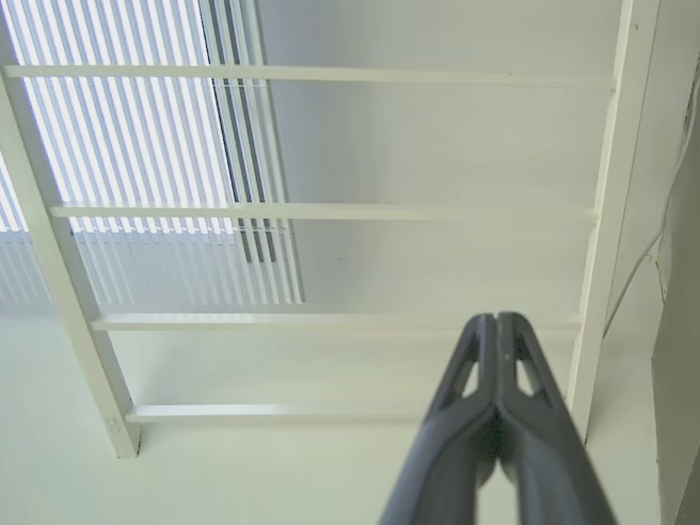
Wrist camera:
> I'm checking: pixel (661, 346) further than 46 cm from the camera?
yes
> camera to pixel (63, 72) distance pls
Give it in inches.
30.6 in
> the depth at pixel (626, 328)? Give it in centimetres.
91.3 cm
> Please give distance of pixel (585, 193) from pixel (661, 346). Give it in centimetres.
31.1 cm
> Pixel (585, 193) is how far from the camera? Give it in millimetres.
904 mm
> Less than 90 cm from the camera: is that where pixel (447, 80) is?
yes
